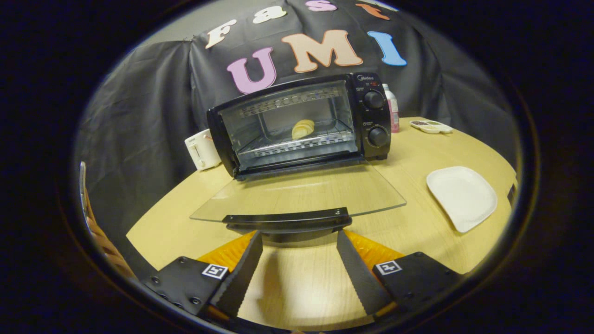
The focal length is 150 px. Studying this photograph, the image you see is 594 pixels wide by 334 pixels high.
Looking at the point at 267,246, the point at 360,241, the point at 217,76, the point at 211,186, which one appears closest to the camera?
the point at 360,241

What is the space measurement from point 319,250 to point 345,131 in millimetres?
247

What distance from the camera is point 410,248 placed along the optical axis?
0.379 ft

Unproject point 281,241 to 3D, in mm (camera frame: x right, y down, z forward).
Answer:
(-23, 96, 166)

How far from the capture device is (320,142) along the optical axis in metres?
0.303

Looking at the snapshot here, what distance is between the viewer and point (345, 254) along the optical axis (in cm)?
10.6

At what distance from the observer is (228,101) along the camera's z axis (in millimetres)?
243

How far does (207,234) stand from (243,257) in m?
0.163

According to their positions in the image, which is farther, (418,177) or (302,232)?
(418,177)

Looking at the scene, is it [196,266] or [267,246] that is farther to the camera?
[267,246]

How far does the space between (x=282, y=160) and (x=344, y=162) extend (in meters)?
0.132

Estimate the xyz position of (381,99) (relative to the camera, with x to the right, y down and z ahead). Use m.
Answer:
(0.141, -0.147, 0.209)

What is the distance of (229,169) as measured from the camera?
1.044ft

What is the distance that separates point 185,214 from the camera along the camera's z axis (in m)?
0.263

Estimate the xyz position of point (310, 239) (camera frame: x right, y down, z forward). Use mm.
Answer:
(12, 90, 164)

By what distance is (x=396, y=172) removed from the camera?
0.814ft

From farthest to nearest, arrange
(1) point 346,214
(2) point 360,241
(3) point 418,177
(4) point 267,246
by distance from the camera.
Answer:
(3) point 418,177, (4) point 267,246, (1) point 346,214, (2) point 360,241

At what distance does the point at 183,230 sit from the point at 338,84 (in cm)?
43.6

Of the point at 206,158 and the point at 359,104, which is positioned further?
the point at 206,158

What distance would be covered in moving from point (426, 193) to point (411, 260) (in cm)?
18.3

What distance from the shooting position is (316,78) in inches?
8.43

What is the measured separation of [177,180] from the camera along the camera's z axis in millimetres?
653

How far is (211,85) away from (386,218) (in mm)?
1088
